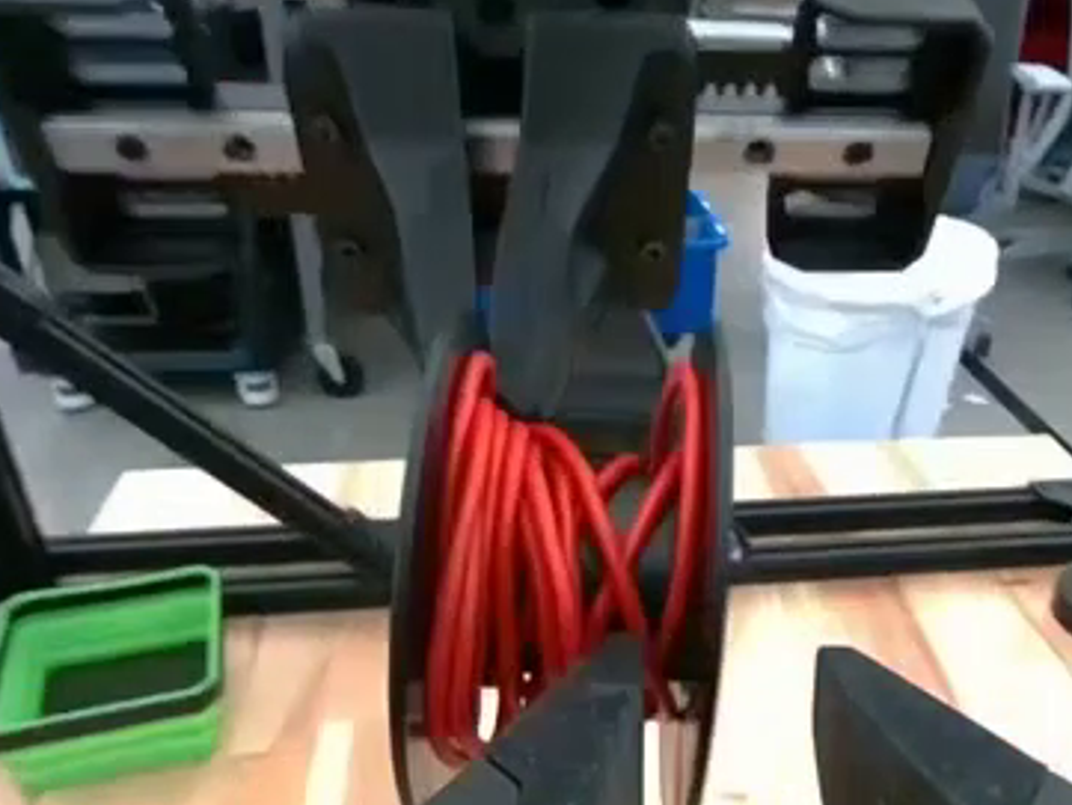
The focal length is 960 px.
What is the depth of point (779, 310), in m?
1.752
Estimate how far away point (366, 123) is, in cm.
14.9
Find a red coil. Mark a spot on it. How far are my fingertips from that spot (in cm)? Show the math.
Where the fingertips would meet: at (736, 679), depth ≈ 10.9 cm
Red coil: at (524, 619), depth ≈ 12.1 cm
Forward = object depth - fingertip depth = 12.1 - 10.9 = 1.2 cm
Right of the fingertips ≈ -2.6 cm
Down from the fingertips ≈ -0.6 cm
Total distance = √(forward² + right² + down²) = √(1.2² + (-2.6)² + (-0.6)²) = 2.9 cm
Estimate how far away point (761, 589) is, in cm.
63.2
